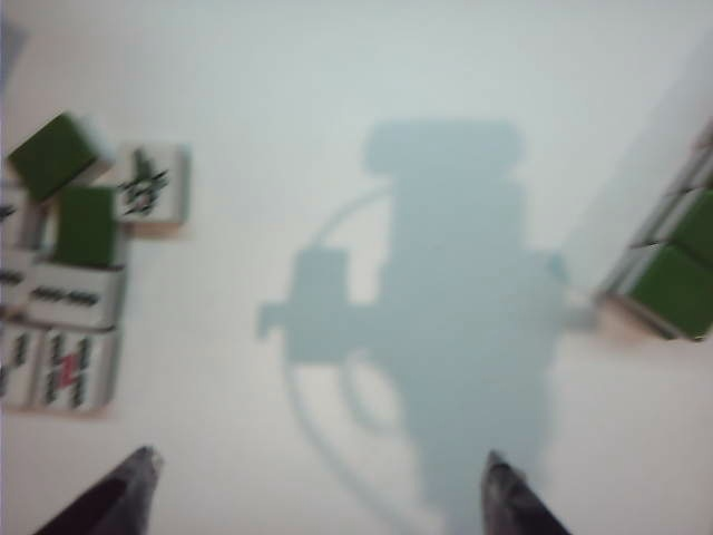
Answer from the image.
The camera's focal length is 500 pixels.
1. What's the camera's distance to the point at 537,278 in mm? A rough figure will do.
299
2. distance from camera to the point at 520,388 in mm? A rough figure will do.
299
3. What's the camera depth reading for the point at 85,198 in mm? A rough figure will do.
284
4. The point at 452,370 is how far from the camera in mm? A rough figure will do.
300
5. What distance is there between the point at 520,388 and the point at 118,213 in mm? A rough figure will do.
251
6. Report the depth value at the point at 118,213. Answer in mm. A rough figure will do.
283
7. How far off is the point at 348,476 from whoever took this picture in mm? A rough figure will do.
301
